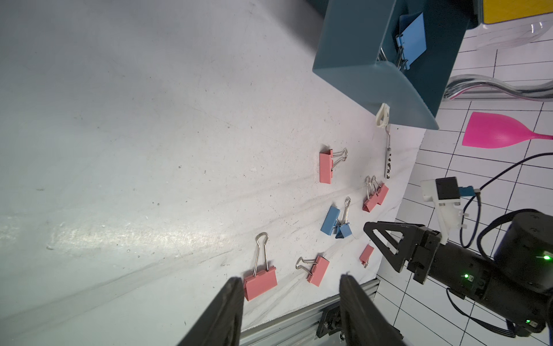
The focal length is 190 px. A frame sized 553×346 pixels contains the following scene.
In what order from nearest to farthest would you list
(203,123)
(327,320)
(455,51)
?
(203,123), (455,51), (327,320)

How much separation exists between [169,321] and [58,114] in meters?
0.210

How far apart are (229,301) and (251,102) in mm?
190

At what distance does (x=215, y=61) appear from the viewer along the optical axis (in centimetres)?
18.4

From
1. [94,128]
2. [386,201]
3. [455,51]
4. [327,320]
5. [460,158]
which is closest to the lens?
[94,128]

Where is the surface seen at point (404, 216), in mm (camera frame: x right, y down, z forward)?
(471, 157, 772)

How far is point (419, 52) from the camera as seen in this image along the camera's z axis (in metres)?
0.253

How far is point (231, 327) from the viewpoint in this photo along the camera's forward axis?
0.079 m

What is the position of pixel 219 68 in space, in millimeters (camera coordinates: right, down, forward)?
(-64, -96, 189)

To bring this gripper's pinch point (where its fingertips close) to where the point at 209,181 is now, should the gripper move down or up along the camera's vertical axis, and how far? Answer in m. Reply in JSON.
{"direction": "up", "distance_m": 0.042}

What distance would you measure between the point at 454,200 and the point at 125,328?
1.317ft

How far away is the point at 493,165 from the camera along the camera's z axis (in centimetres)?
62.9

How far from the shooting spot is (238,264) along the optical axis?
26.3cm

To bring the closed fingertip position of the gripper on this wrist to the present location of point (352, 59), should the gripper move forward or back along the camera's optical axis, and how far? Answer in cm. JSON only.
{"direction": "forward", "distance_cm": 4.3}

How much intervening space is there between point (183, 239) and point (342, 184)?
0.302 m

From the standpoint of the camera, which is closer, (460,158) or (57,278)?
(57,278)

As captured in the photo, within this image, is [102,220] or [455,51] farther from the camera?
[455,51]

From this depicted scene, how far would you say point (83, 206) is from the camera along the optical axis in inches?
5.75

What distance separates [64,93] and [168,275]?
0.167 m

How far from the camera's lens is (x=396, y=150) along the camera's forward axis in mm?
558

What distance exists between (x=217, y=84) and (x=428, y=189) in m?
0.297

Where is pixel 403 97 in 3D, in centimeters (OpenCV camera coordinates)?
(10.3, -6.3, 17.1)

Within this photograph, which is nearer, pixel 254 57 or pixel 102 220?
pixel 102 220

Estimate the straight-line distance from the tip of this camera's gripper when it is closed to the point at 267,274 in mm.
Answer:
213

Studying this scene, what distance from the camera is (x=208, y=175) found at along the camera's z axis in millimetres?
206

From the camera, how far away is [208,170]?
20.4cm

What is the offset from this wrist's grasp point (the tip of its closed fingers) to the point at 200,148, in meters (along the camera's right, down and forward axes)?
(-0.085, -0.074, 0.099)
